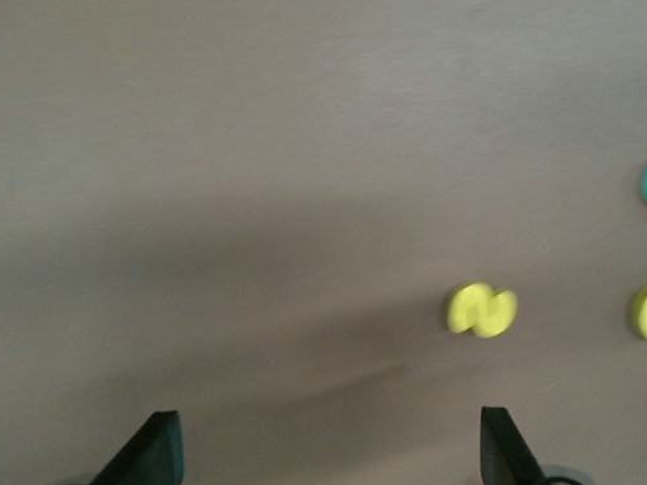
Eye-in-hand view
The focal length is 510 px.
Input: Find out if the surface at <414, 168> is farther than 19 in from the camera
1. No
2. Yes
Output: 1. No
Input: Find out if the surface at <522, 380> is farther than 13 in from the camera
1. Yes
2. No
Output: 2. No
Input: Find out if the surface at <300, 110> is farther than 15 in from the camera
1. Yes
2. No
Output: 2. No
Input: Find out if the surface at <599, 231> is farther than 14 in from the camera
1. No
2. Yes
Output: 1. No
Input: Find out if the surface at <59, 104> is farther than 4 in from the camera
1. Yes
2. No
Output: 1. Yes
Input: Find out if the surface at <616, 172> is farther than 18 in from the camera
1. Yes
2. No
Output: 2. No
